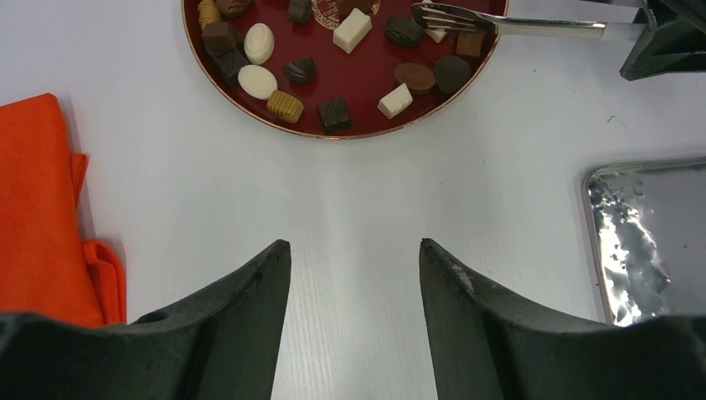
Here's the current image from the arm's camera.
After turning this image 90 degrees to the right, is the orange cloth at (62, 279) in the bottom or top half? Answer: top
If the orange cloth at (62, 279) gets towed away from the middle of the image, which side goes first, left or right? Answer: left
